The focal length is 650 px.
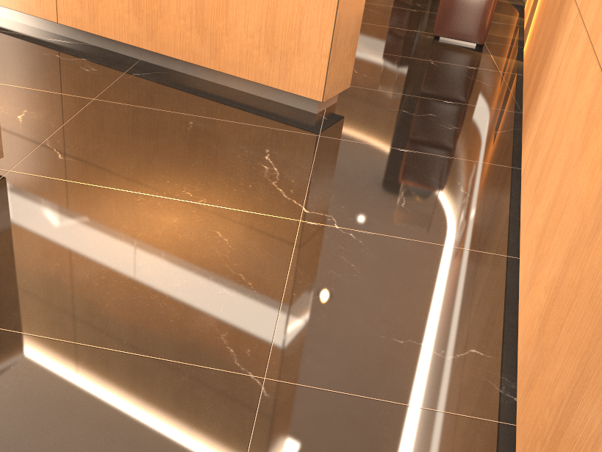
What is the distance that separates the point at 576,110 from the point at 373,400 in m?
1.20

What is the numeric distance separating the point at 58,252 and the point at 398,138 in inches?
84.8

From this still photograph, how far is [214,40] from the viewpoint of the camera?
4090 mm

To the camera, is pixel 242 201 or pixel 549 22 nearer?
pixel 242 201

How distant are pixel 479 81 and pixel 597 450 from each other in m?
4.34

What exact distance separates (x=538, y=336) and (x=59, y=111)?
2.78 metres

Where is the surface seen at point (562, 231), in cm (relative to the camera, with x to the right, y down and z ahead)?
(76, 2, 193)

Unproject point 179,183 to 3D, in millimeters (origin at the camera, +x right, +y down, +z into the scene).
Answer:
(-565, -198, 3015)

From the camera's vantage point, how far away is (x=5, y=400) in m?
1.79

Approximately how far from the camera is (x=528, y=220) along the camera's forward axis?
267 cm

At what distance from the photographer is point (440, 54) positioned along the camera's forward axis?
18.6 feet

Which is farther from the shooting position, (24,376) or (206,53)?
(206,53)

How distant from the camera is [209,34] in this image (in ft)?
13.4

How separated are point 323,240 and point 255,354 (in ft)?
2.58

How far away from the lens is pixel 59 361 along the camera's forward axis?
1939 mm

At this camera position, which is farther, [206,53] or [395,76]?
[395,76]

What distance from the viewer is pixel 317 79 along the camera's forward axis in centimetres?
387

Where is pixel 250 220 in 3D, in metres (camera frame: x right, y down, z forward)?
(-0.22, -0.03, 2.81)

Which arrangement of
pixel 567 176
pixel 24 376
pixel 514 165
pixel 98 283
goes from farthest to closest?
pixel 514 165 > pixel 98 283 > pixel 567 176 > pixel 24 376

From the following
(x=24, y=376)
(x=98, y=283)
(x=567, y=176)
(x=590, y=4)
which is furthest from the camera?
(x=590, y=4)

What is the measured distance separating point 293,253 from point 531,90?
2.25 metres

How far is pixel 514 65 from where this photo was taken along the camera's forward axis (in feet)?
18.5

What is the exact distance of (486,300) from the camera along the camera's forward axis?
8.31 feet
